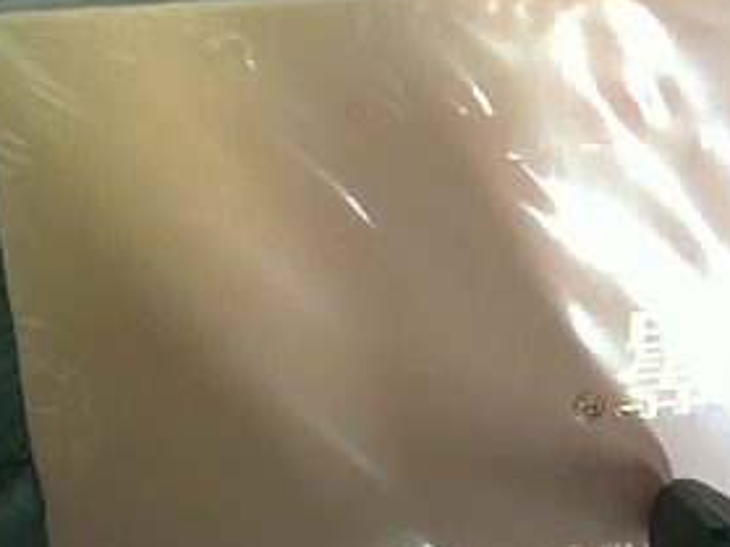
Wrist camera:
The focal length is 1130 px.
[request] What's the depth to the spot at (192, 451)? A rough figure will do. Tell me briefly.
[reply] 5 inches from the camera.
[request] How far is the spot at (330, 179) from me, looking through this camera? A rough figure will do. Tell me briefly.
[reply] Depth: 5 inches.
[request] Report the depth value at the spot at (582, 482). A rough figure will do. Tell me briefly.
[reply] I'd estimate 6 inches.
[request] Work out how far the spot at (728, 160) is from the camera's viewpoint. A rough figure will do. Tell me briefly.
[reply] The spot at (728, 160) sits about 6 inches away.
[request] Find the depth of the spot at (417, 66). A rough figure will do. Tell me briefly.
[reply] Somewhere near 5 inches.
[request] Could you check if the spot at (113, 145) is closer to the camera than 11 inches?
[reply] Yep.
